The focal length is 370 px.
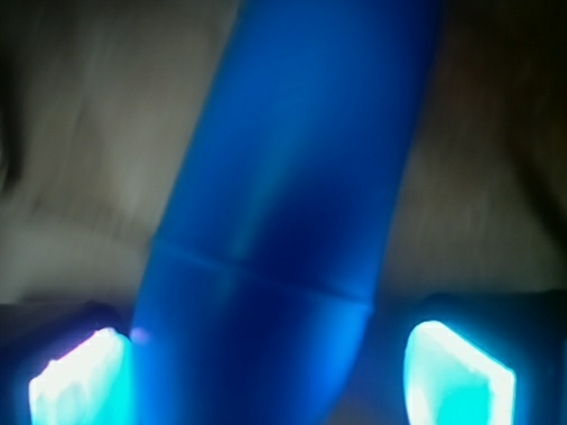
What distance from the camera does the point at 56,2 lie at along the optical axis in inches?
2.61

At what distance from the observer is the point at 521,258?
0.079 metres

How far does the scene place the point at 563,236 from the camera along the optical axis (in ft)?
0.251

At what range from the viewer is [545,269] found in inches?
3.09

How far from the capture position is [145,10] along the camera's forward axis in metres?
0.070

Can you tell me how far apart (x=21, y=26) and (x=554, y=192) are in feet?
0.371

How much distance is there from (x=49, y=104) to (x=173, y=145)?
2.5cm

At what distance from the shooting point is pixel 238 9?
0.072 m

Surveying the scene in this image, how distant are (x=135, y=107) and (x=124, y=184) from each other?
0.016 meters

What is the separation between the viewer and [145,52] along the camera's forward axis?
7.1 cm

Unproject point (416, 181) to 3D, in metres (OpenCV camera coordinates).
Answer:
(0.029, -0.007, 0.081)

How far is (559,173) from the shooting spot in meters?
0.074

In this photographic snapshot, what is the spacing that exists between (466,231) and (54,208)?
8.4cm

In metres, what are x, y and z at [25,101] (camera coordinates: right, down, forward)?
(-0.051, -0.022, 0.067)

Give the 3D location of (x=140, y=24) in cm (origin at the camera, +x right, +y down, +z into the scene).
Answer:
(-2.8, -3.8, 7.0)

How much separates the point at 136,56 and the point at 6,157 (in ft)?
0.107

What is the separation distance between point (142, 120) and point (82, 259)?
3.0 centimetres

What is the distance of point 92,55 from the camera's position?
2.70 inches
